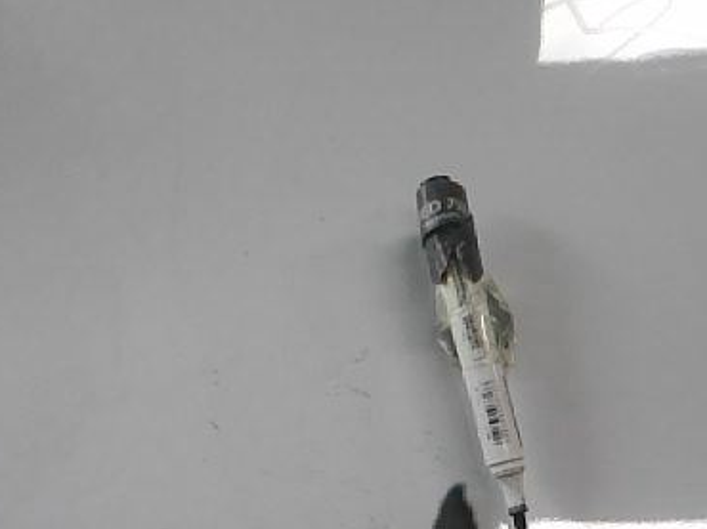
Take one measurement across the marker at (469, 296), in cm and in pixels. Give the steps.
Physical span ≈ 12.3 cm
Edges: (449, 177), (504, 501)
Span in pixels = √((504 − 449)² + (501 − 177)²) = 329 px
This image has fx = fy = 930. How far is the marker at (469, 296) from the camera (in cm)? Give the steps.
Depth = focal length × physical span / span in pixels = 930 × 12.3 / 329 = 34.8 cm
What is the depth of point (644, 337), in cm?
36.9
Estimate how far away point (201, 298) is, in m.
0.372
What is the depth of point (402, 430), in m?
0.362
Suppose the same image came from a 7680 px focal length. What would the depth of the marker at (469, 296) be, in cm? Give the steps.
Depth = focal length × physical span / span in pixels = 7680 × 12.3 / 329 = 287.1 cm
